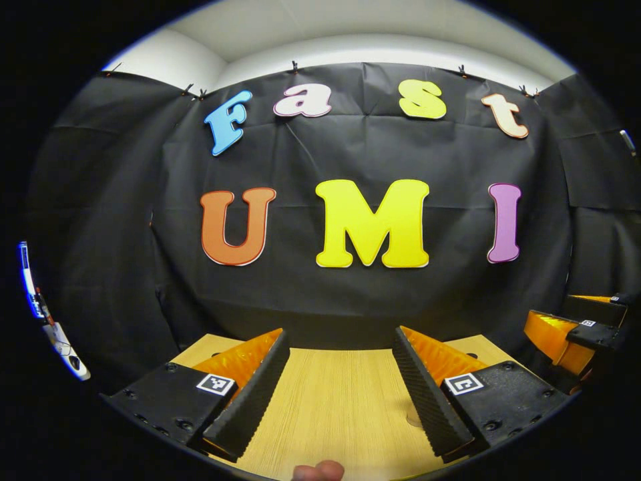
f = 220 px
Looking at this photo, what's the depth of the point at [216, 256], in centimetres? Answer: Approx. 44.9 centimetres
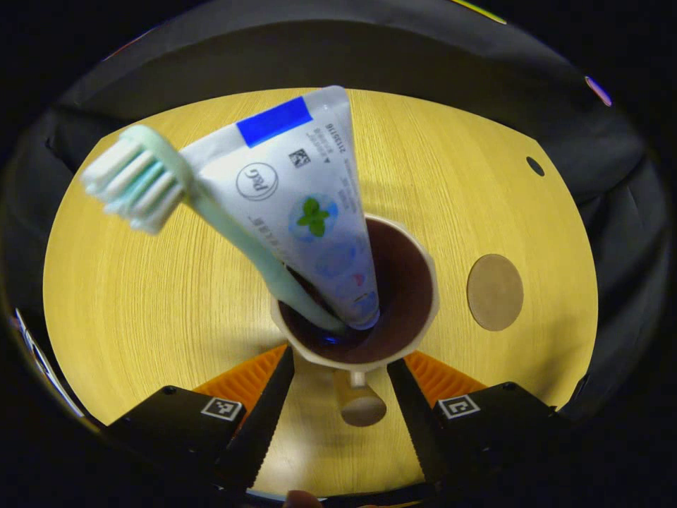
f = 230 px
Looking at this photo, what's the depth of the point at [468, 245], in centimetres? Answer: Approx. 25.8 centimetres
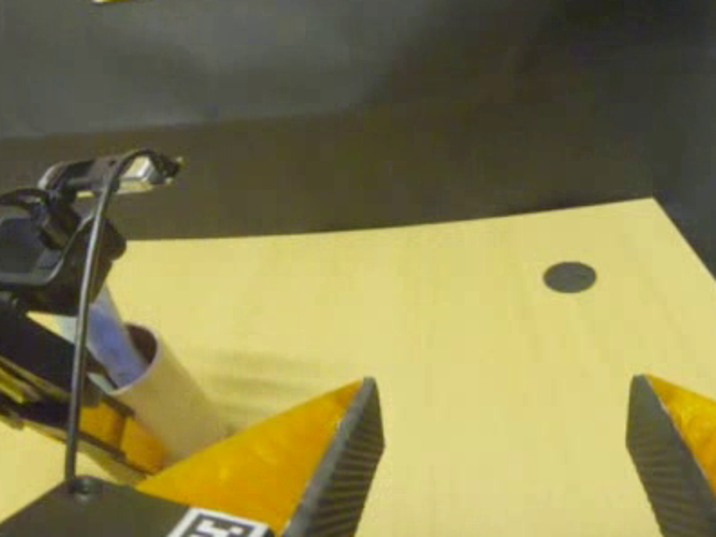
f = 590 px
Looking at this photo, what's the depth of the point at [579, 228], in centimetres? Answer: Approx. 62.2 centimetres
